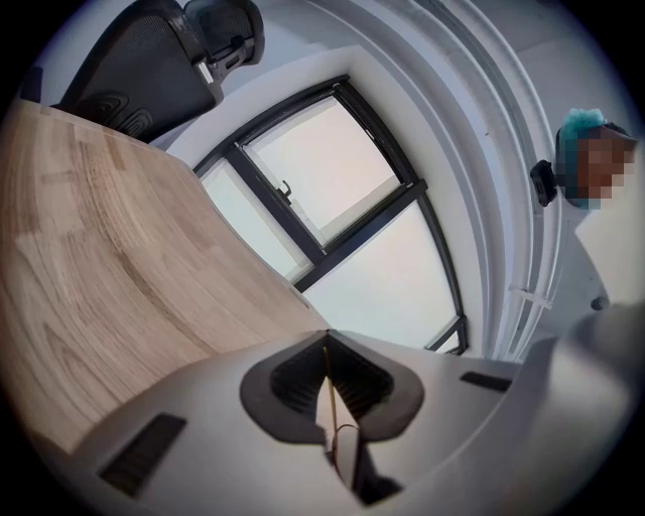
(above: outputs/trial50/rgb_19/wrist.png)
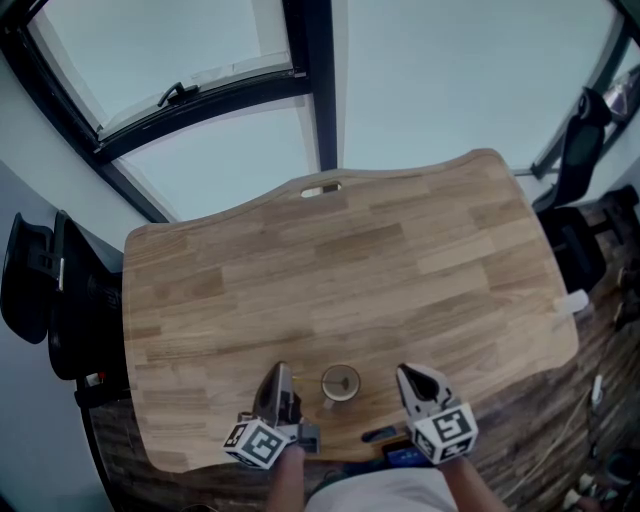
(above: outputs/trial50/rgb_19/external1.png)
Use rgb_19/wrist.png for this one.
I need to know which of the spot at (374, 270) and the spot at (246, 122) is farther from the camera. The spot at (374, 270)
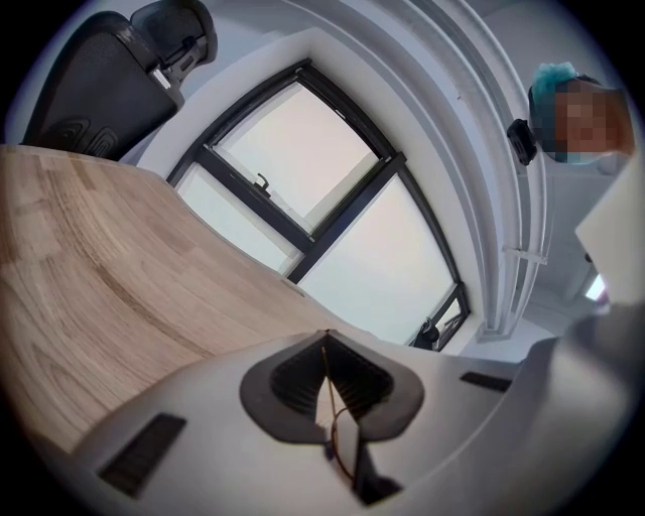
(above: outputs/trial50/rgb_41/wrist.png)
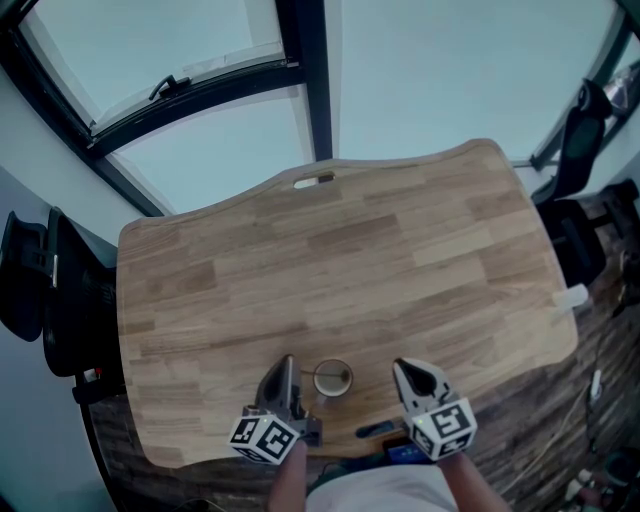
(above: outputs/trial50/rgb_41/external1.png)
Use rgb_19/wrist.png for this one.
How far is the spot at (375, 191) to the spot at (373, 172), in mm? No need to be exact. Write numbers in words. One hundred twenty-four millimetres
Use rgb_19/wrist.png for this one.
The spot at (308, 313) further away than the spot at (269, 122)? Nope
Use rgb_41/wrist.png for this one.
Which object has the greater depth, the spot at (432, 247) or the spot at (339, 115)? The spot at (432, 247)
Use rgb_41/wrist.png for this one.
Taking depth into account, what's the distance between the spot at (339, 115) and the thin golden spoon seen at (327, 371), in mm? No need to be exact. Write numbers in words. One thousand one hundred twenty-nine millimetres
